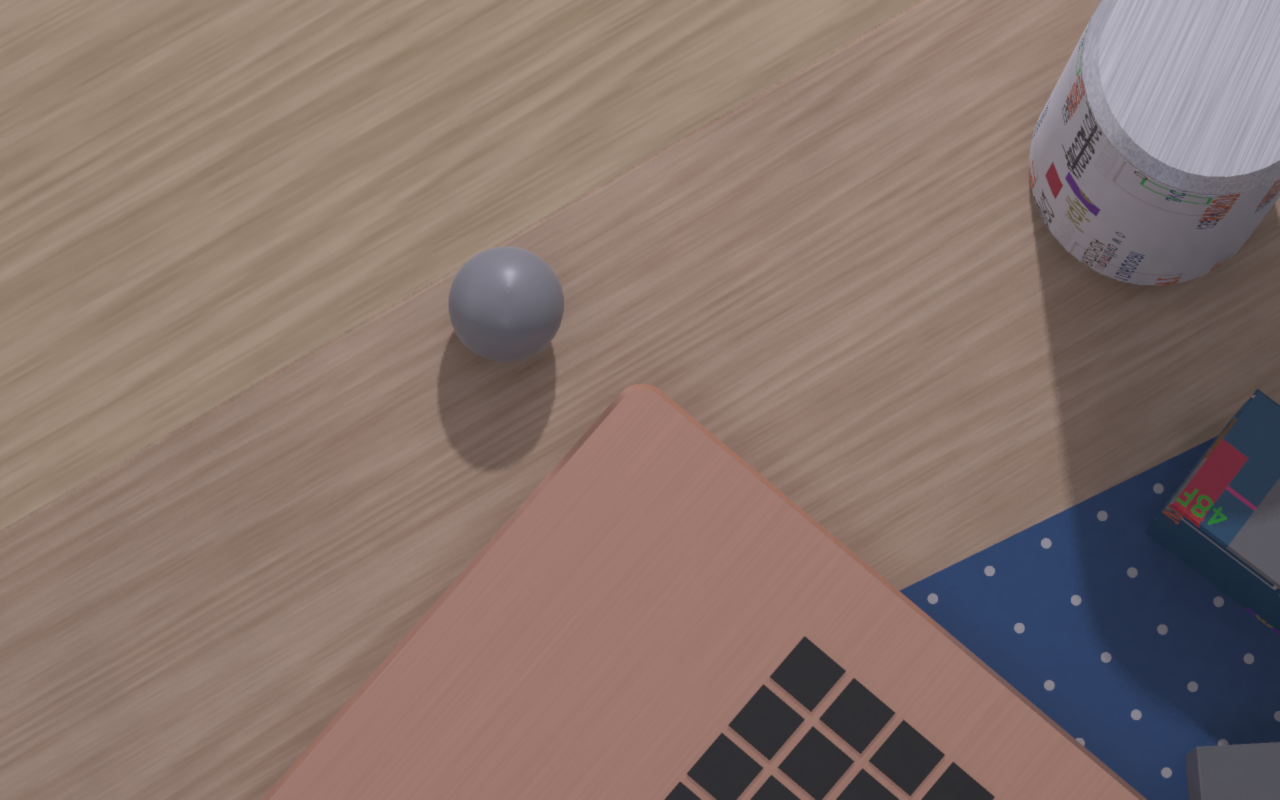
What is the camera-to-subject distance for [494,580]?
129.9cm

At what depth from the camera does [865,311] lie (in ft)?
4.392

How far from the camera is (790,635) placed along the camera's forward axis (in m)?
1.301

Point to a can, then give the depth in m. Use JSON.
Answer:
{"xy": [1162, 137], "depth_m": 1.242}

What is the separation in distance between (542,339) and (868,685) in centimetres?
14.0

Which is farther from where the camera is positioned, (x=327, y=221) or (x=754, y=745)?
(x=327, y=221)

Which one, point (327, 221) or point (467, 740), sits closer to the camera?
point (467, 740)

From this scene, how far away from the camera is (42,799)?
128.9cm

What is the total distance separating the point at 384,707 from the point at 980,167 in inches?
9.80

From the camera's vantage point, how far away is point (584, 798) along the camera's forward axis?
50.62 inches

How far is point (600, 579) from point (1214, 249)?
0.207 m

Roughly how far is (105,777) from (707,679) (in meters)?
0.179

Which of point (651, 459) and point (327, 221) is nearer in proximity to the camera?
point (651, 459)

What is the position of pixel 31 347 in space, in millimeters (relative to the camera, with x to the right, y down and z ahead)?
(-290, -25, 2105)

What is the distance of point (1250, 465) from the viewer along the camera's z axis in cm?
129.0

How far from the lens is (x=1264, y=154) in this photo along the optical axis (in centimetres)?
124.2

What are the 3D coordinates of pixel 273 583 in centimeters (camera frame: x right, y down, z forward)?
(-10.9, 5.4, 130.8)

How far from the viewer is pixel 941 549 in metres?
1.323
